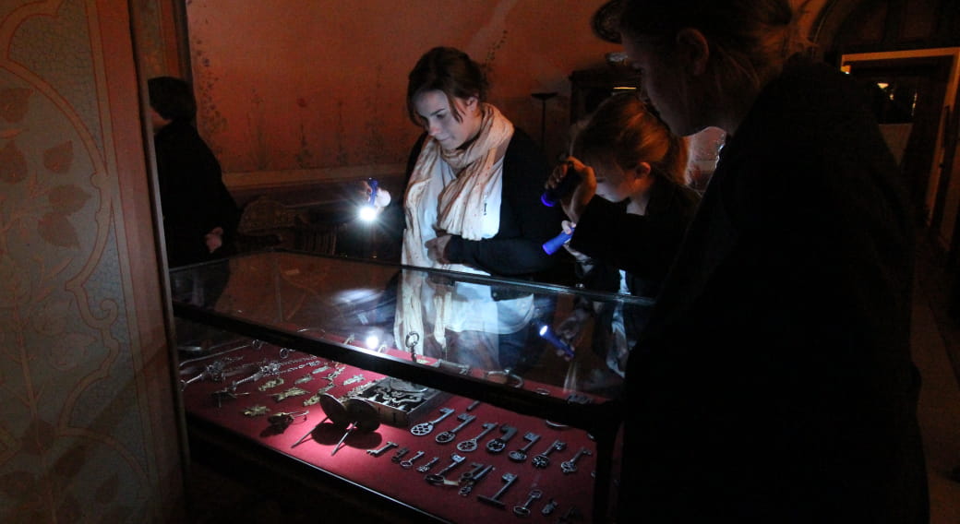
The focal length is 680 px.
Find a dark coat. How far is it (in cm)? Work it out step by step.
Position in the image: (786, 332)
Edge pixels: (750, 520), (827, 67)
Apparent size = √((827 − 750)² + (520 − 67)²) = 459 px
True size ≈ 74.7 cm
Distance = focal length × true size ÷ apparent size = 680 × 74.7 ÷ 459 = 110.7 cm
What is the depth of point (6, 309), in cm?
157.0
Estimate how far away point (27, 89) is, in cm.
152.4
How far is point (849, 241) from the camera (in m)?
1.032
